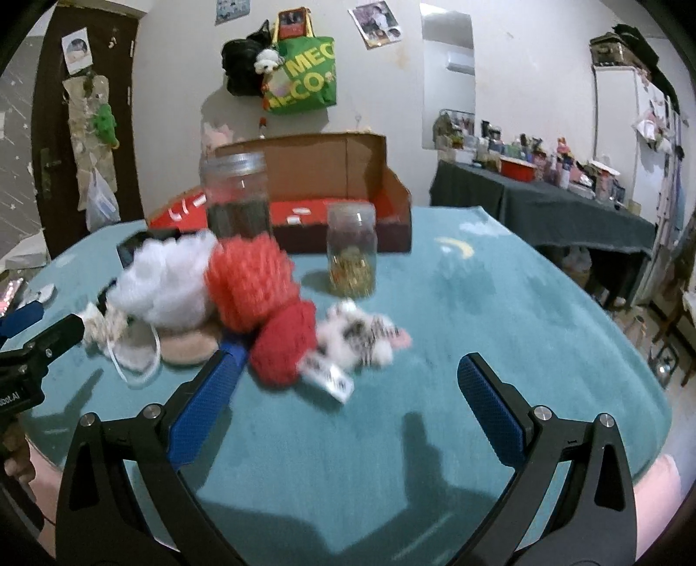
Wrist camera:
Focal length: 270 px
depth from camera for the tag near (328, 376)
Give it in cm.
It's roughly 13.0 cm from the lens.
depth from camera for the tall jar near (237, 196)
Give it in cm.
It's roughly 18.3 cm from the lens.
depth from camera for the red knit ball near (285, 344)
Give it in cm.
It's roughly 14.4 cm from the lens.
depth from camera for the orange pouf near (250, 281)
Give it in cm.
It's roughly 14.0 cm from the lens.
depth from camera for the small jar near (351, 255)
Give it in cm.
It's roughly 21.6 cm from the lens.
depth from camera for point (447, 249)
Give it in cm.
It's roughly 32.5 cm from the lens.
